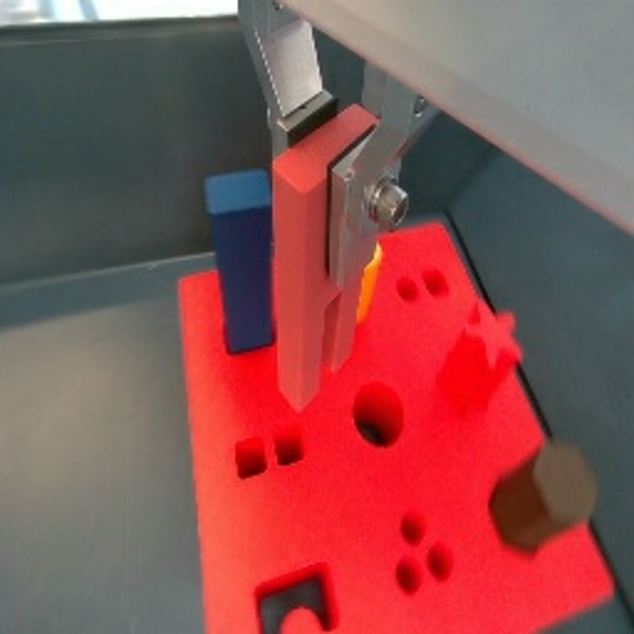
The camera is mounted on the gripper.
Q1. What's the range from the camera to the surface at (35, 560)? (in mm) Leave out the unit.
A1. 252

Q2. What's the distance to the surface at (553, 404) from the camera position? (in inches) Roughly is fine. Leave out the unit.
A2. 12

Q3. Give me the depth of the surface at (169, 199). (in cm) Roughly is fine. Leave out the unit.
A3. 34

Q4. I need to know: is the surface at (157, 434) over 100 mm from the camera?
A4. Yes.

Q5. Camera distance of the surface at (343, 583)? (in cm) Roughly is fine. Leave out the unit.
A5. 22

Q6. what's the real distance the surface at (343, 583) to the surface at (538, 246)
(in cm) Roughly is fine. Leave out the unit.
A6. 28

